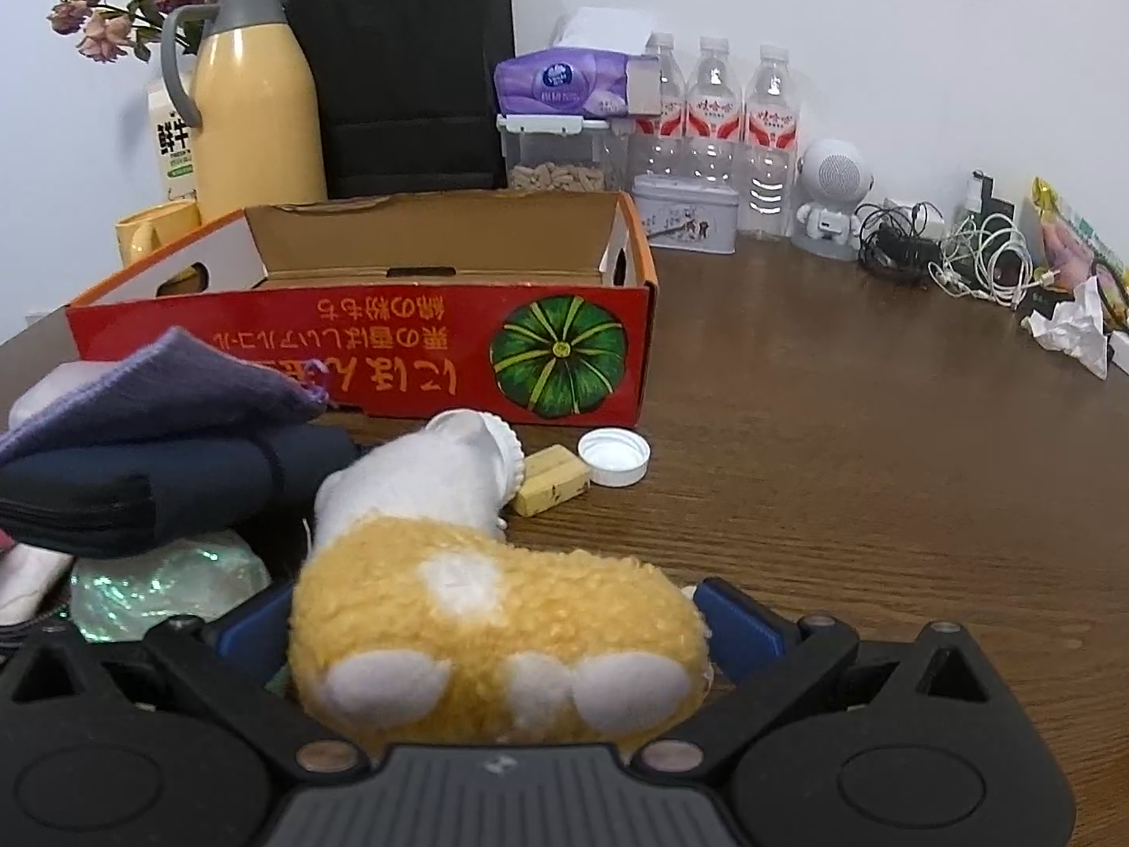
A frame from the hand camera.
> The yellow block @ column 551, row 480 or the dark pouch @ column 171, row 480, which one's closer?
That's the dark pouch.
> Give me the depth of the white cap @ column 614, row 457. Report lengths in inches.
It's about 9.2 inches away.
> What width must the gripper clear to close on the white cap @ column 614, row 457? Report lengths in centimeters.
Looks like 2.9 centimeters.
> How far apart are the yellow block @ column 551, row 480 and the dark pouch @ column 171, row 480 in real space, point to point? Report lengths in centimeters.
My estimate is 13.8 centimeters.
